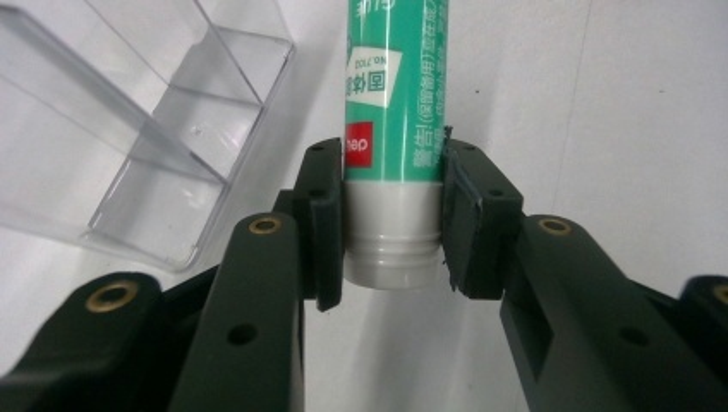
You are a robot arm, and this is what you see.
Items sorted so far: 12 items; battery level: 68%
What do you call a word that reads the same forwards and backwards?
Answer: It is called a palindrome.
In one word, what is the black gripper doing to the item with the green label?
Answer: Grasping
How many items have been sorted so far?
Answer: So far, 12 items have been sorted.
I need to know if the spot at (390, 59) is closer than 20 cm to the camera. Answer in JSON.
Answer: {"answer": true}
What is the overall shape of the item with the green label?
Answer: It is shaped like a cylinder.
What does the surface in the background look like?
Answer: It is a plain, flat white surface.
